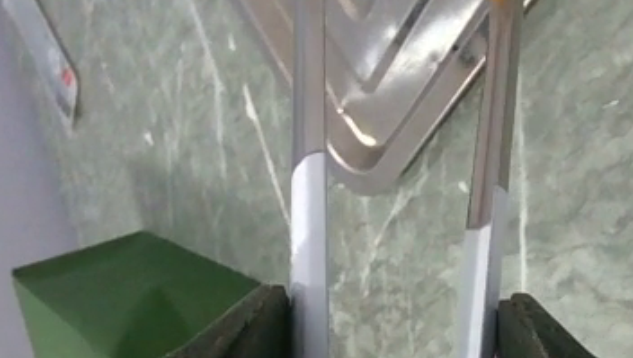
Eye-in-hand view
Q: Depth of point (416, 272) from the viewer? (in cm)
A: 36.6 cm
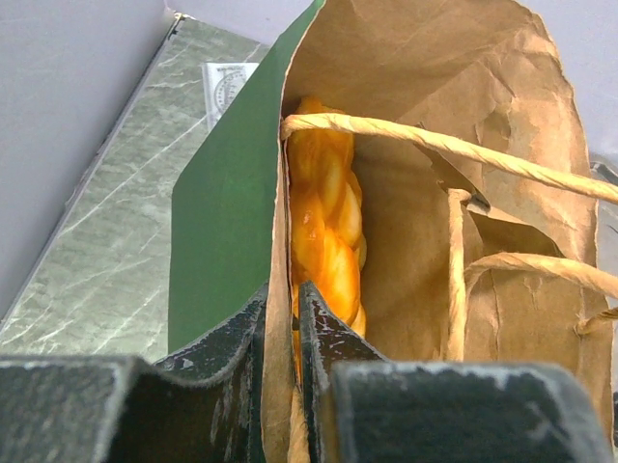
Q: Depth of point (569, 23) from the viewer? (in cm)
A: 46.2 cm
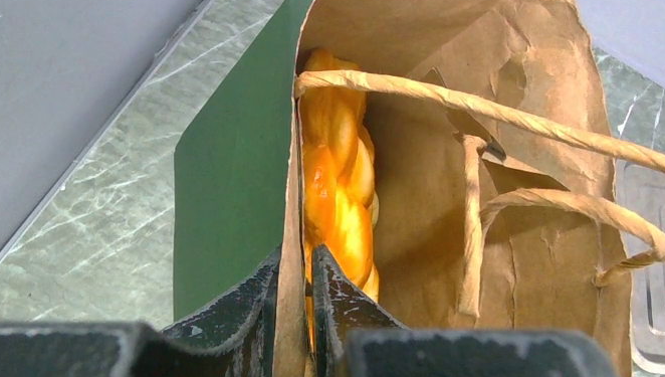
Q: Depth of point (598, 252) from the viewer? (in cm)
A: 16.9 cm
